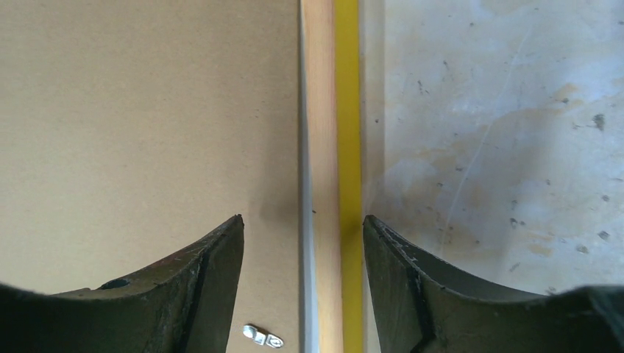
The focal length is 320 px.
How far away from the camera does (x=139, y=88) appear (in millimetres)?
187

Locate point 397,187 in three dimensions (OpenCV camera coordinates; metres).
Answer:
(0.038, 0.004, 0.141)

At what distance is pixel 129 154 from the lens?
7.67 inches

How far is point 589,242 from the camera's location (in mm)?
105

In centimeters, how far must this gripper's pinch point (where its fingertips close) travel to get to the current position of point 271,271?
3.9

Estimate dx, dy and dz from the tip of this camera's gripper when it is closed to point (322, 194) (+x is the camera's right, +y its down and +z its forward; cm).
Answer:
(0.9, -1.4, -0.9)

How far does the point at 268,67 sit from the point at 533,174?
0.122 meters

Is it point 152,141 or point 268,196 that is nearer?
point 268,196

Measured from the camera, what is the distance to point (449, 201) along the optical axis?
12.9 cm

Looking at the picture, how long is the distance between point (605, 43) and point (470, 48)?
1.43 inches

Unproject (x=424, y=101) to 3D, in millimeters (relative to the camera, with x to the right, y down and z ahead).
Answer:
(44, -31, 126)

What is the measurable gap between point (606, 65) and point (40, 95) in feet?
1.012

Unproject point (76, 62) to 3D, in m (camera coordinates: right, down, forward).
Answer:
(-0.154, -0.076, 0.204)

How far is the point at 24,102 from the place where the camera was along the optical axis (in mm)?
231

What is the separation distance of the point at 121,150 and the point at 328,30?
148 mm

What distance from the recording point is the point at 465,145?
0.121m

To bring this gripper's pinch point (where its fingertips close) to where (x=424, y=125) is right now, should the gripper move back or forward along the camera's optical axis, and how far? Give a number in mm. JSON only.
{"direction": "back", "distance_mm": 21}

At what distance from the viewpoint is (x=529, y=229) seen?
114 millimetres

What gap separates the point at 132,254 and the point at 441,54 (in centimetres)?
20.7

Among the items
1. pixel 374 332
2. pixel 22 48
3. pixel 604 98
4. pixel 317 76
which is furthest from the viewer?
pixel 22 48

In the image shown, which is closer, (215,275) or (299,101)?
(215,275)

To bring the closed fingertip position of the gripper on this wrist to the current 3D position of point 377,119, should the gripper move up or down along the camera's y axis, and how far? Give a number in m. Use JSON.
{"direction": "up", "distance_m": 0.046}

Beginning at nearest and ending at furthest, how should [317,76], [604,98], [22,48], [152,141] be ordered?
[604,98], [317,76], [152,141], [22,48]

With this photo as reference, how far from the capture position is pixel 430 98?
0.408 ft

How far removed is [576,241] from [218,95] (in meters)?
0.166

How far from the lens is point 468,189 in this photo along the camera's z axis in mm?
123

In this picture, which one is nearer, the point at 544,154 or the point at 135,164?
the point at 544,154
